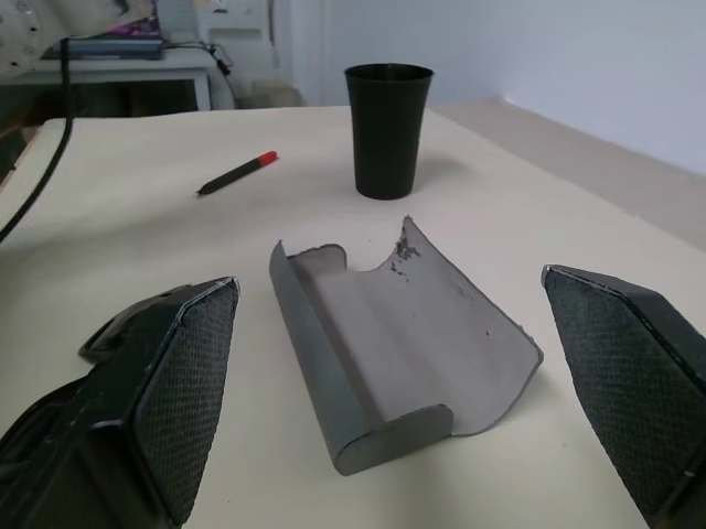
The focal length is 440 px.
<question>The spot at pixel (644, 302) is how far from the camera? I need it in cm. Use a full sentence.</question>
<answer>Measured from the camera, the spot at pixel (644, 302) is 7.1 cm away.</answer>
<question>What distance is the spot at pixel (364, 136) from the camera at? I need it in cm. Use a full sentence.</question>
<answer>The range from the camera to the spot at pixel (364, 136) is 42.6 cm.</answer>
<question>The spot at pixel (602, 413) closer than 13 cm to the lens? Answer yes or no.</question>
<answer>yes</answer>
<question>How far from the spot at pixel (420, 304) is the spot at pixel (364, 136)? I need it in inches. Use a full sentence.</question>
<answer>A string stretched from the spot at pixel (364, 136) to the spot at pixel (420, 304) would measure 8.4 in.</answer>
